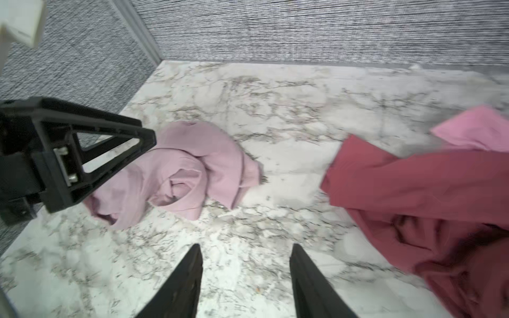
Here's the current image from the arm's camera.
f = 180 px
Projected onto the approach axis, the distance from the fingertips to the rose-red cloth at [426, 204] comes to 0.101 metres.
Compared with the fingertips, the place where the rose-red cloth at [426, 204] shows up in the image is higher.
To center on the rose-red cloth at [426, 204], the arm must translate right.
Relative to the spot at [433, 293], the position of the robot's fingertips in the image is higher.
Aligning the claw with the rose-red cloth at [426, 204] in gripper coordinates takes 0.219 metres right and 0.061 metres down.
